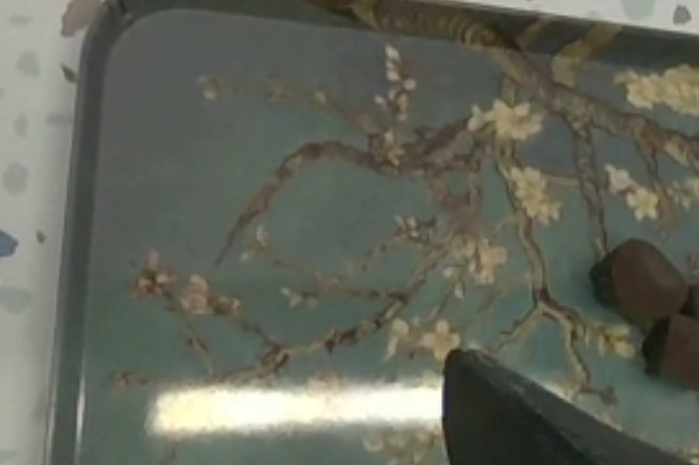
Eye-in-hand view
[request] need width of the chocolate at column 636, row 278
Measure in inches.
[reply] approximately 1.3 inches
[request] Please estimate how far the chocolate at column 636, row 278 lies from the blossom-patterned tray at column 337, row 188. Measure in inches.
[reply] approximately 4.8 inches
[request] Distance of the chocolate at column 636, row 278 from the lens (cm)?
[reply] approximately 39.4 centimetres
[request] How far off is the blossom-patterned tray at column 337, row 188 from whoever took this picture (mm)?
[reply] approximately 404 millimetres
